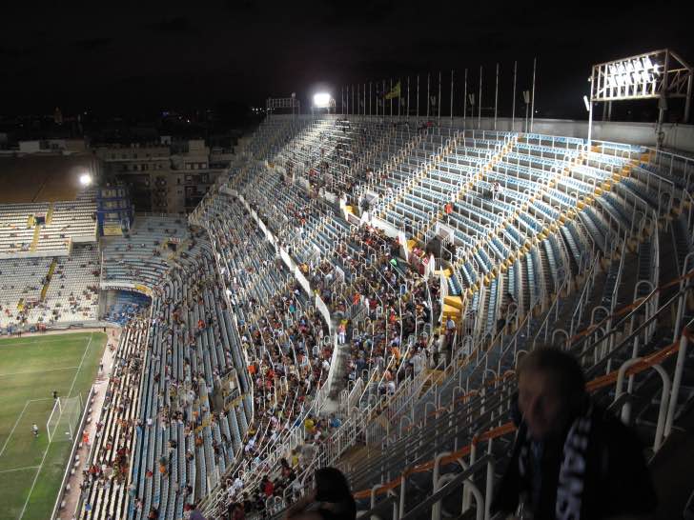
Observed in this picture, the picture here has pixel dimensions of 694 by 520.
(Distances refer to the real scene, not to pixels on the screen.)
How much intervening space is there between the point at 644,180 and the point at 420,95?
2191 inches

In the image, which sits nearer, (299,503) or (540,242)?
(299,503)

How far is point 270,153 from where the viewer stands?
47688mm

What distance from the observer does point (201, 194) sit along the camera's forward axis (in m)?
54.8

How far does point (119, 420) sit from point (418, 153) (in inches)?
653

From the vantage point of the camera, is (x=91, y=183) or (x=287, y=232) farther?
(x=91, y=183)

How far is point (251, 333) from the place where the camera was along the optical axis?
2123cm

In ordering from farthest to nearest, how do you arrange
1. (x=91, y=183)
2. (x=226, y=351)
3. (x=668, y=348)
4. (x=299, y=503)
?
(x=91, y=183), (x=226, y=351), (x=668, y=348), (x=299, y=503)

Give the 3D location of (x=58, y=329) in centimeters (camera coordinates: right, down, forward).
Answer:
(-1613, 387, 3347)

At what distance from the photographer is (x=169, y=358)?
24766 millimetres

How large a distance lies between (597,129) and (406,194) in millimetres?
7369

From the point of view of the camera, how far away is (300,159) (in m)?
39.3

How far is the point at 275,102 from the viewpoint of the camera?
62.5 metres

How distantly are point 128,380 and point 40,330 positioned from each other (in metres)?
11.3

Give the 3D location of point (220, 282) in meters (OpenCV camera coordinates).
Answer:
(-6.29, 1.11, 29.78)

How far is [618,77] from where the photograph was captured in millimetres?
18438

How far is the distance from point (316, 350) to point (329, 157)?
2109cm

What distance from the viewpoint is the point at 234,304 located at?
2505 centimetres

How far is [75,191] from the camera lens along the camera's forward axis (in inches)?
1794

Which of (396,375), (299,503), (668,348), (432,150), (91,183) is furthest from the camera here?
(91,183)

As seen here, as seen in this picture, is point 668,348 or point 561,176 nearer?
point 668,348

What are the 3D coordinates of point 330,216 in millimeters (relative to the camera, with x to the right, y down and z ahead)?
(-745, -1938, 26734)

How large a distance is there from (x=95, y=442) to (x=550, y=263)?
1659 centimetres
